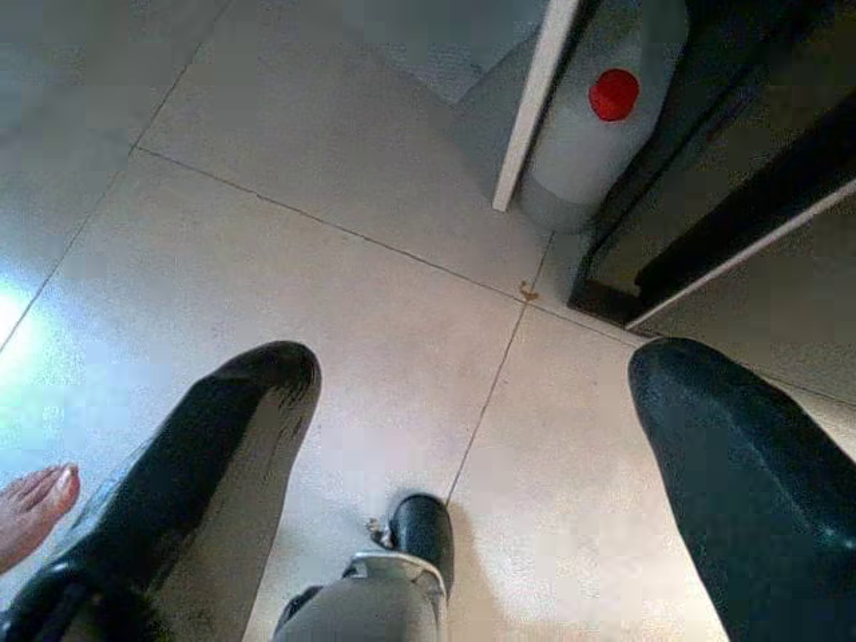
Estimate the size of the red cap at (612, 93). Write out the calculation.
Actual span ≈ 4.3 cm
Endpoints: (597, 78), (631, 112)
Span in pixels = √((631 − 597)² + (112 − 78)²) = 48 px
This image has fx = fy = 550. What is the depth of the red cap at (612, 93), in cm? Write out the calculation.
Distance from the camera = focal length × actual span / span in pixels = 550 × 4.3 / 48 = 49.3 cm
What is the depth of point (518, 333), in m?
0.669
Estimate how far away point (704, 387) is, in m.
0.079
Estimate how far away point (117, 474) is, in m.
0.062
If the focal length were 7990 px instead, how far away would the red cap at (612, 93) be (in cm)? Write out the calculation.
Distance from the camera = focal length × actual span / span in pixels = 7990 × 4.3 / 48 = 715.8 cm
